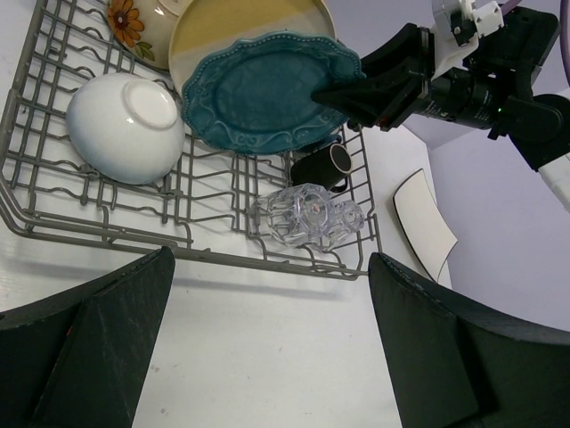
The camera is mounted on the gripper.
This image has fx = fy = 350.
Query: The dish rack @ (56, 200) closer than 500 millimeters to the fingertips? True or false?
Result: True.
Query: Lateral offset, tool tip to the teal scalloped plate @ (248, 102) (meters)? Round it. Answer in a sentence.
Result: Laterally, the teal scalloped plate @ (248, 102) lies away from the gripper tips by 0.04 meters left.
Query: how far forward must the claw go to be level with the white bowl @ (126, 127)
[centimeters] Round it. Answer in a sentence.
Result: For the fingertips to be even with the white bowl @ (126, 127), the arm must advance 19 centimeters.
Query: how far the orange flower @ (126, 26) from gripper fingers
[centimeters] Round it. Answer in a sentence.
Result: The separation between the fingertips and the orange flower @ (126, 26) measures 39 centimeters.
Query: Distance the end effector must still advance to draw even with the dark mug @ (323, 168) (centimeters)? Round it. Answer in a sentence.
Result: The dark mug @ (323, 168) lies ahead of the gripper tips, along the gripper axis, by 30 centimeters.
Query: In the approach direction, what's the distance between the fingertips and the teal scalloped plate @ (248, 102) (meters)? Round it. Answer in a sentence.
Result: The gripper's remaining advance to be level with the teal scalloped plate @ (248, 102) is 0.27 meters.
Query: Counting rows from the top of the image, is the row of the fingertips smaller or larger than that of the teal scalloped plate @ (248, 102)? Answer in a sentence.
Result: The row number is larger for the fingertips.
